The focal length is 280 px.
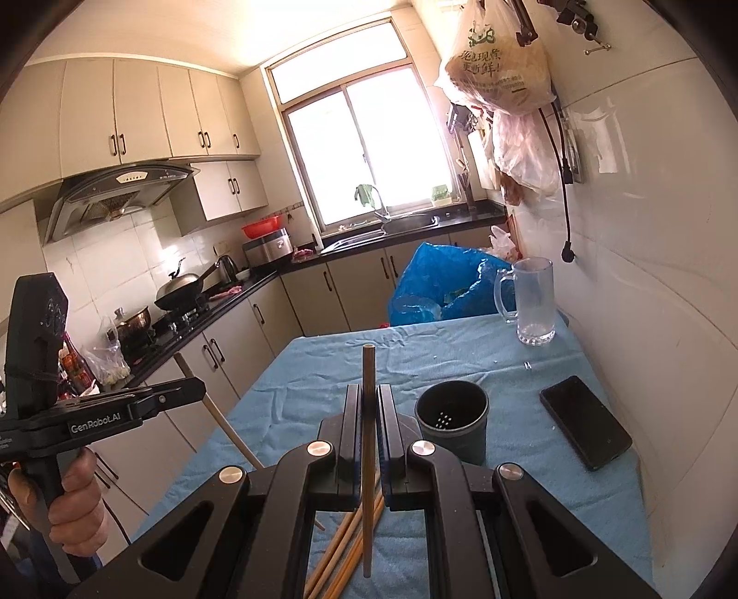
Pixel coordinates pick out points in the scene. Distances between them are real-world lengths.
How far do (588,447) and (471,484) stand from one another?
31.7 cm

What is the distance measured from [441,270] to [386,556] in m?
0.801

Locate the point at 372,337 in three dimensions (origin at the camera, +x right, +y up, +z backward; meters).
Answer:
(0.021, -0.043, -0.691)

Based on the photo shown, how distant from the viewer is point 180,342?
1.039m

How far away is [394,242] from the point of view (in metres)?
1.526

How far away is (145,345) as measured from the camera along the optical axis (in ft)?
3.437

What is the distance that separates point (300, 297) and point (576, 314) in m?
1.587

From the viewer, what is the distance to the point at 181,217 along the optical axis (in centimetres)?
154.2

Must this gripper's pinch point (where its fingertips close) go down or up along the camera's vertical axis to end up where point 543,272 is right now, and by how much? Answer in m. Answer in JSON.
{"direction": "up", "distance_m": 0.116}

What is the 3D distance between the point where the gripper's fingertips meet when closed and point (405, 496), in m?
0.065

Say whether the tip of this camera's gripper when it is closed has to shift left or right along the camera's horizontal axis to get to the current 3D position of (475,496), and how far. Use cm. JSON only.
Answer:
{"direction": "right", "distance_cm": 3.2}

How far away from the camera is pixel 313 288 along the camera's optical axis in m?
1.780

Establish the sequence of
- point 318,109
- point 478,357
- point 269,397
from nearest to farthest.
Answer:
point 478,357 → point 269,397 → point 318,109

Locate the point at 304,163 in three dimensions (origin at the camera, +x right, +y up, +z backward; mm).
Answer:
(-486, 1283, -2042)

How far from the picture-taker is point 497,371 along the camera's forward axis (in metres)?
0.440

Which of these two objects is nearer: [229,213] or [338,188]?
[229,213]

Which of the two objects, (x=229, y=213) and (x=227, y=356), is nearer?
(x=227, y=356)

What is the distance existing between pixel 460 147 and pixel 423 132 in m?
0.415

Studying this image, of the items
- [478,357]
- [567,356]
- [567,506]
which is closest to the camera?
[567,506]

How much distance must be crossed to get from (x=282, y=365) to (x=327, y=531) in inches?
18.46

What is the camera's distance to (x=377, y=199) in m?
1.841

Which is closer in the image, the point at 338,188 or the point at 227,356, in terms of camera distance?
the point at 227,356

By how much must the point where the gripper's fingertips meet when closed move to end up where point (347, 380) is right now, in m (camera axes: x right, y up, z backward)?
(-0.035, -0.087, -0.429)

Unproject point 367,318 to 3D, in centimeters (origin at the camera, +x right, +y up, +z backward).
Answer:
(2.5, 0.7, -178.8)

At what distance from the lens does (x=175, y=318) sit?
1.232 m

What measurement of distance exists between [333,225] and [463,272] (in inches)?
63.02

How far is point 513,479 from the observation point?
0.064 meters
